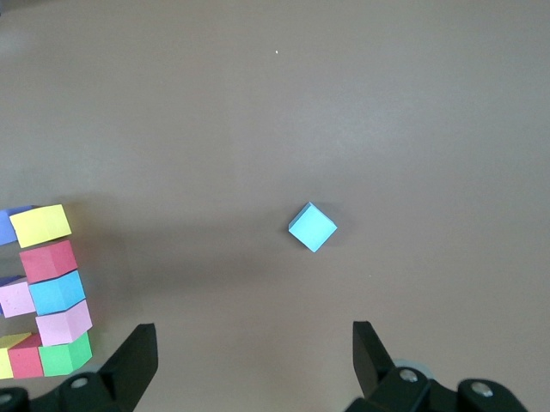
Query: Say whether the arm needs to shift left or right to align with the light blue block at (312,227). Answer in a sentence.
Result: Relative to the gripper, the light blue block at (312,227) is on the right.
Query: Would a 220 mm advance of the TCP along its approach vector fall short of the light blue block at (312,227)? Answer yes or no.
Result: Yes
